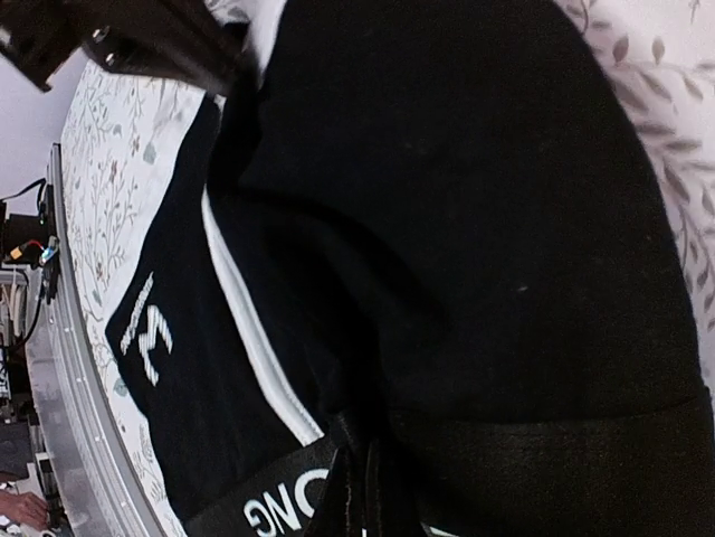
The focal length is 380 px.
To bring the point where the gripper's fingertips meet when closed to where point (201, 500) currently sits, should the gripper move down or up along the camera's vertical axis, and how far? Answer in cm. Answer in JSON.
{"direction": "down", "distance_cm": 6.2}

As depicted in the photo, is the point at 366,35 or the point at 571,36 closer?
the point at 571,36

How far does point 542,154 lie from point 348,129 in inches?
2.30

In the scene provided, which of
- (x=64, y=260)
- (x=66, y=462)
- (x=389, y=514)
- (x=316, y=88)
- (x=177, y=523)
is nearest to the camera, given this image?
(x=389, y=514)

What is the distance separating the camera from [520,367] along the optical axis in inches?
3.05

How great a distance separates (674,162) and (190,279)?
0.177 metres

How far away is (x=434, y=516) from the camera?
0.280ft

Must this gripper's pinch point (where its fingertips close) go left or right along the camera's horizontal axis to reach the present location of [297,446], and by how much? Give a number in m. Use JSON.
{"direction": "left", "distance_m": 0.022}

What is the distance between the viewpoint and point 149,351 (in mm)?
184

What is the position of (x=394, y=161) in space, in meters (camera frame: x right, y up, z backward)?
(0.010, 0.028, -0.101)

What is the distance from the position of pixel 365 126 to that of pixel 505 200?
4.8cm

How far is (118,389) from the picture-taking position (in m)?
0.220

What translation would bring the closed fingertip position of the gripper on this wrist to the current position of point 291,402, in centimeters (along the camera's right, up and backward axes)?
(-2.3, 0.9, -2.2)

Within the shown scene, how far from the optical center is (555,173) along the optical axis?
0.076m

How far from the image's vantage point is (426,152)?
9.6 cm

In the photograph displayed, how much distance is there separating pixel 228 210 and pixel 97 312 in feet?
0.666

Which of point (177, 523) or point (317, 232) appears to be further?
point (177, 523)

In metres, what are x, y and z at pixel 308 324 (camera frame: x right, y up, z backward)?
(-0.014, -0.017, -0.108)

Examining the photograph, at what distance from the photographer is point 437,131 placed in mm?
94

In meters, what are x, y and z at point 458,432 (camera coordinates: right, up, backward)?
(0.024, -0.040, -0.084)

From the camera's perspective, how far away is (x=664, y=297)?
0.197ft

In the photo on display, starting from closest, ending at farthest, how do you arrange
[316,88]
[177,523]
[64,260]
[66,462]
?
[316,88] → [177,523] → [64,260] → [66,462]

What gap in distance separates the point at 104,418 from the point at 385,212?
31.1 centimetres

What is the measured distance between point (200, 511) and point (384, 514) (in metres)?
0.146

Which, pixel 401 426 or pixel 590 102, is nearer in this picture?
pixel 590 102

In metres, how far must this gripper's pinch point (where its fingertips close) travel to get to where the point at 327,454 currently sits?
0.015

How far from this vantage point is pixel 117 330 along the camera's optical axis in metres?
0.214
